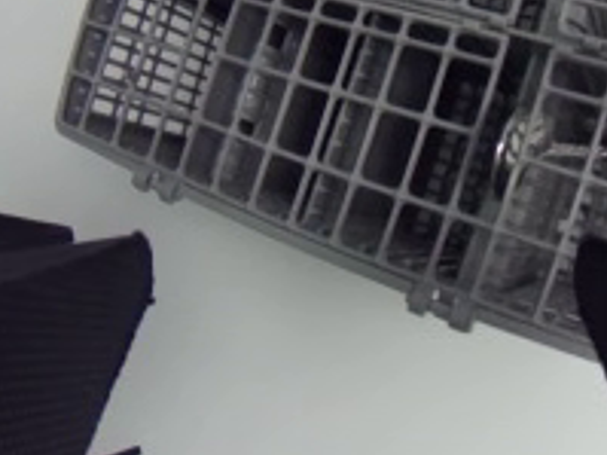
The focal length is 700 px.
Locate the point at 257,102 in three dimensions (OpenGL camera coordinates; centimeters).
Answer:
(-1.4, 3.8, -21.2)

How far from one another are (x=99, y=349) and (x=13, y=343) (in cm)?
2.4

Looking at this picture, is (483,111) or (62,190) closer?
(483,111)

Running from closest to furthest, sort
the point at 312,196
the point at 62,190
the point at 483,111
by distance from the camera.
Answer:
the point at 483,111 → the point at 312,196 → the point at 62,190

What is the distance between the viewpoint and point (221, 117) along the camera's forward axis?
0.220 metres

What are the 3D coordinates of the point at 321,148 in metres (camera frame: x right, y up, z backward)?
(0.005, 0.023, -0.200)

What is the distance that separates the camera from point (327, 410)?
0.325 metres

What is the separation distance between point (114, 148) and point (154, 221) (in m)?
0.150

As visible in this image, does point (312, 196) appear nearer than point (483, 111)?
No

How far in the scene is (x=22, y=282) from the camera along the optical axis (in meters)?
0.077

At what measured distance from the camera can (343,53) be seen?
0.672ft

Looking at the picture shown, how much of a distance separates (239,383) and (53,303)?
0.271m

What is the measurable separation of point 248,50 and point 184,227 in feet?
0.541

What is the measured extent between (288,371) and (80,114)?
0.161 meters

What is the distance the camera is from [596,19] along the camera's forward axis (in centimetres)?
16.3

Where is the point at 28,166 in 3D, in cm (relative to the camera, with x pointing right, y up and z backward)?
(-17.8, 3.3, -42.6)

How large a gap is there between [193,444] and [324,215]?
20.8 centimetres

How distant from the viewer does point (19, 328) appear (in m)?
0.077

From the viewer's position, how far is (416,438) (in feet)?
0.998

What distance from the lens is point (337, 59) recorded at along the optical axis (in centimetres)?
20.7

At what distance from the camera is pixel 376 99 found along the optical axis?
186 mm

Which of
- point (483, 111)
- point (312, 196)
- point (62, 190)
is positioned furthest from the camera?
point (62, 190)
